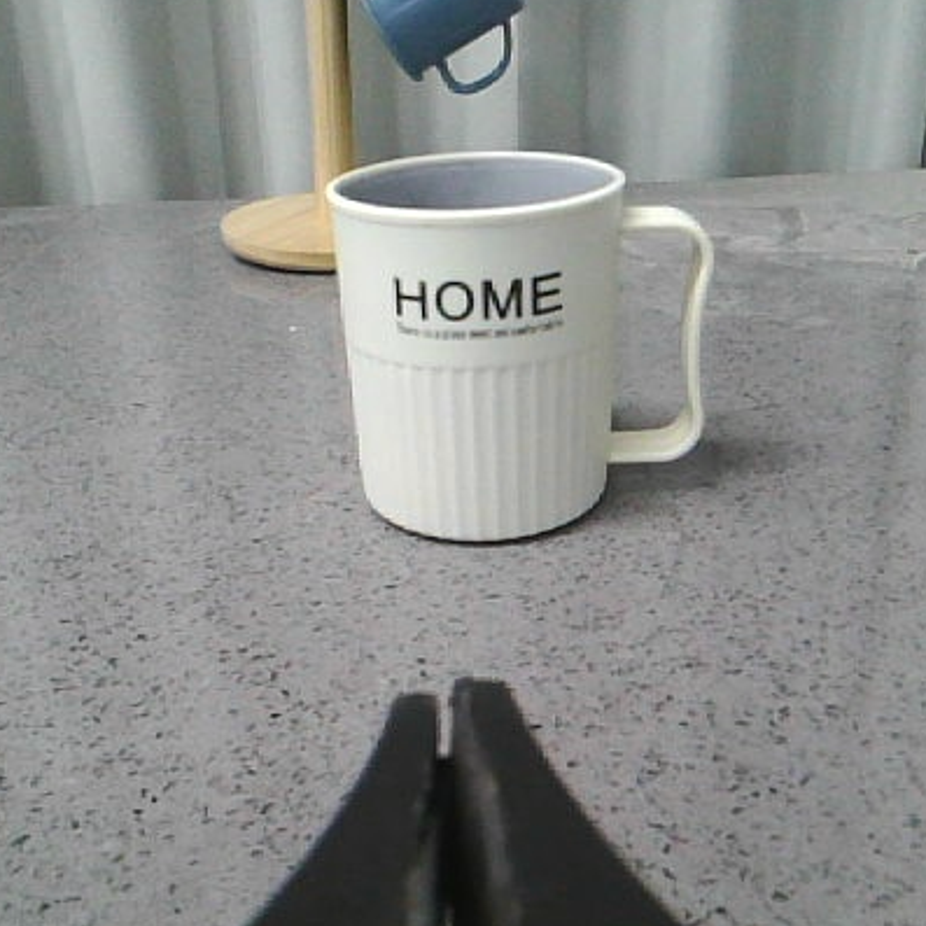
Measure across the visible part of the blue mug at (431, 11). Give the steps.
Real span ≈ 7.7 cm
Opposite edges: (367, 11), (518, 11)
Span in pixels = 518 - 367 = 151 px
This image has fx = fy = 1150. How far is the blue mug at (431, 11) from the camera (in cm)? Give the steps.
Distance from the camera = focal length · real span / span in pixels = 1150 · 7.7 / 151 = 58.6 cm
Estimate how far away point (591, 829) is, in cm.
8.6
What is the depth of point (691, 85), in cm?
76.7
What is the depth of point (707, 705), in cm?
25.9
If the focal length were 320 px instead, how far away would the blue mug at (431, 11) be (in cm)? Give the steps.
Distance from the camera = focal length · real span / span in pixels = 320 · 7.7 / 151 = 16.3 cm
